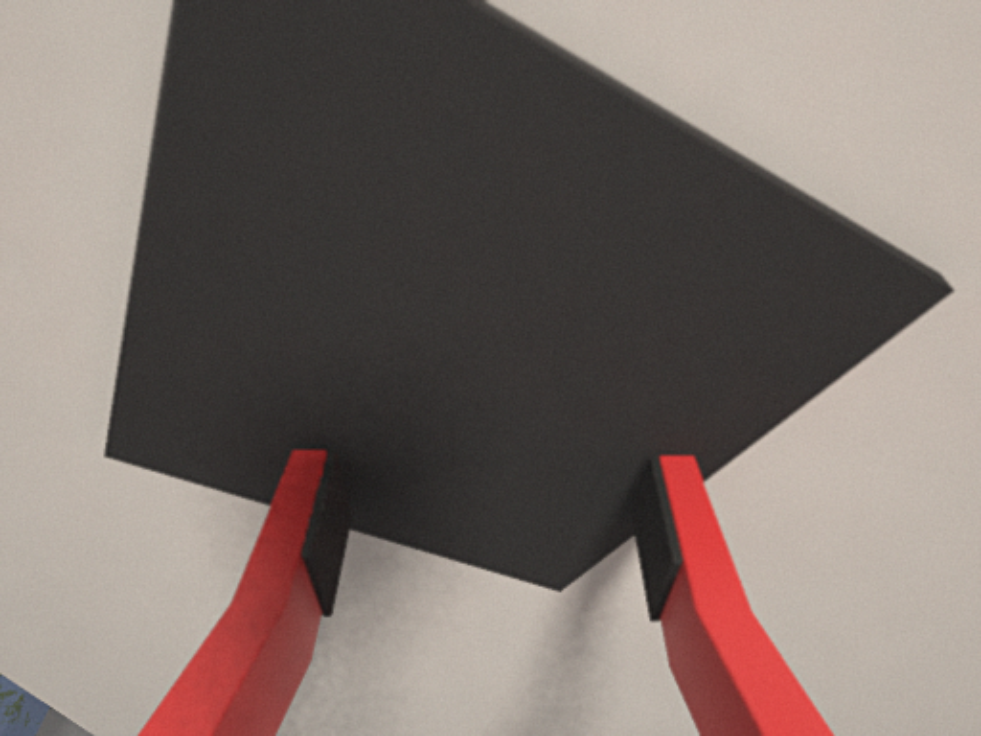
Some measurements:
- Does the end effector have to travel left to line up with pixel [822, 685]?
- Nope.
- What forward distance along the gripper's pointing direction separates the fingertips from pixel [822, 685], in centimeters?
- 0.5 centimeters.
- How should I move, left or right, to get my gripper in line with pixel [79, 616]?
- Left.
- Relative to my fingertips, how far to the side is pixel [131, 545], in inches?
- Left: 3.2 inches.
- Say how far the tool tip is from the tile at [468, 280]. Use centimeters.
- 4.5 centimeters.
